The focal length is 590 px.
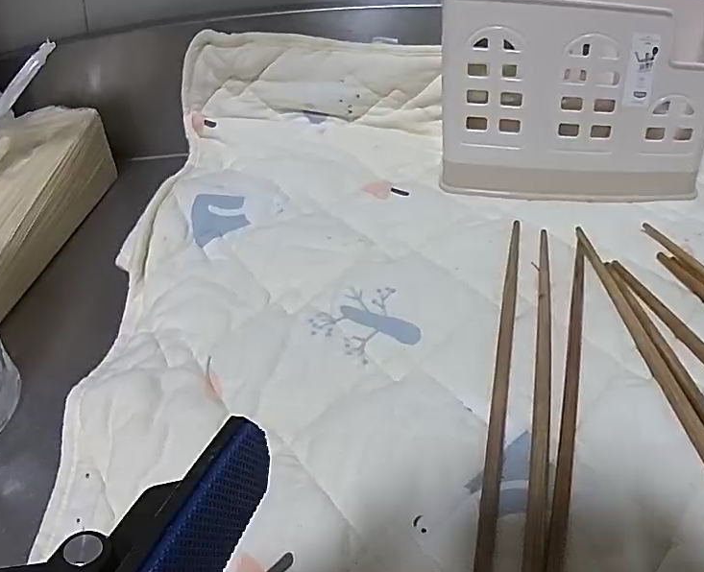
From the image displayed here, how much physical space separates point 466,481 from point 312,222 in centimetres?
21.5

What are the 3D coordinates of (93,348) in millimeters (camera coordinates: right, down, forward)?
(-159, 38, 334)

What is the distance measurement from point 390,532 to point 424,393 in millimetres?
75

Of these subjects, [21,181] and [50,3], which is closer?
[21,181]

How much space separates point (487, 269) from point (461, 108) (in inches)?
4.47

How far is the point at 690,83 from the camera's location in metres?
0.33

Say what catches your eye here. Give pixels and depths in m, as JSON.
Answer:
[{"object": "cream quilted mat", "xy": [328, 405], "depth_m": 0.274}, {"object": "beige plastic utensil holder", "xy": [578, 103], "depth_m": 0.349}]

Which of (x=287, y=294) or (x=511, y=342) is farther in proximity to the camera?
(x=287, y=294)

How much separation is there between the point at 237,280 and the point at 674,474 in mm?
258

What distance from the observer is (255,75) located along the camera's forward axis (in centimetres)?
45.5

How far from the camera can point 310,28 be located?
0.45 metres

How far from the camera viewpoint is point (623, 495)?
0.702 ft

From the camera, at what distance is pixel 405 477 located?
23.8 centimetres

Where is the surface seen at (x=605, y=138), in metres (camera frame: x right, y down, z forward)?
(0.167, -0.100, 0.361)

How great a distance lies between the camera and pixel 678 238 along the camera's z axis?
0.34 meters

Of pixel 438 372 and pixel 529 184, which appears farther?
pixel 529 184

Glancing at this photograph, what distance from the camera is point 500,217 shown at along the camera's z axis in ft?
1.26

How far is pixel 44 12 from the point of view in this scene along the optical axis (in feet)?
1.57
